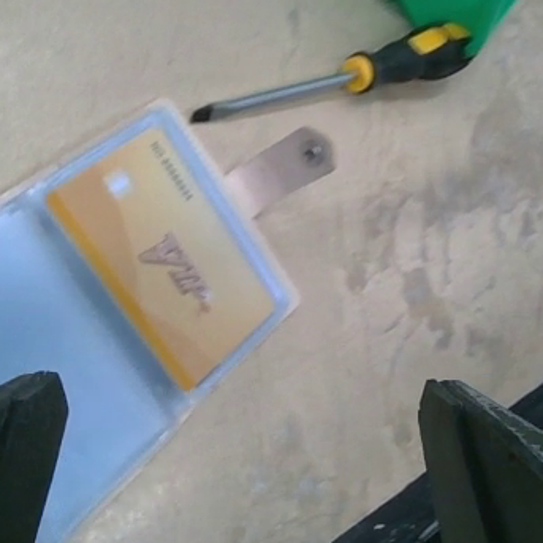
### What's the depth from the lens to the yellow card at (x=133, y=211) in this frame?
I'd estimate 24.3 centimetres.

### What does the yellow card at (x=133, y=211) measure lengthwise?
close to 8.6 centimetres

